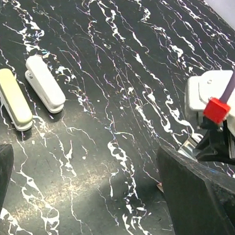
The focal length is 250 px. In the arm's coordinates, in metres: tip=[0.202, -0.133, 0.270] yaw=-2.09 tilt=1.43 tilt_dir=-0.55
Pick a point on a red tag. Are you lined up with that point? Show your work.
Red tag: at (216, 110)
Going straight down, the gripper lands at: (44, 221)
Error right in the picture ≈ 0.123 m
Error up in the picture ≈ 0.060 m
Picture right, in the arm's axes = (cos(yaw), sin(yaw)) = (cos(-2.09), sin(-2.09)) = (-0.496, -0.868)
Picture up, in the arm's axes = (-sin(yaw), cos(yaw)) = (0.868, -0.496)
Move = error right × picture right + error up × picture up = 0.123 × (-0.496, -0.868) + 0.060 × (0.868, -0.496) = (-0.009, -0.137) m
New position = tip + move = (0.202, -0.133) + (-0.009, -0.137) = (0.193, -0.270) m
Length of the move = √((-0.009)² + (-0.137)²) = 0.137 m
Lined up (within 0.02 m)? 0.137 ≥ 0.02, so no
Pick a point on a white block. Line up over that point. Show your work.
White block: at (206, 91)
Going straight down, the gripper lands at: (44, 221)
Error right in the picture ≈ 0.129 m
Error up in the picture ≈ 0.091 m
Picture right, in the arm's axes = (cos(yaw), sin(yaw)) = (cos(-2.09), sin(-2.09)) = (-0.496, -0.868)
Picture up, in the arm's axes = (-sin(yaw), cos(yaw)) = (0.868, -0.496)
Move = error right × picture right + error up × picture up = 0.129 × (-0.496, -0.868) + 0.091 × (0.868, -0.496) = (0.015, -0.157) m
New position = tip + move = (0.202, -0.133) + (0.015, -0.157) = (0.217, -0.290) m
Length of the move = √(0.015² + (-0.157)²) = 0.158 m
Lined up before the move (within 0.02 m)? 0.158 ≥ 0.02, so no
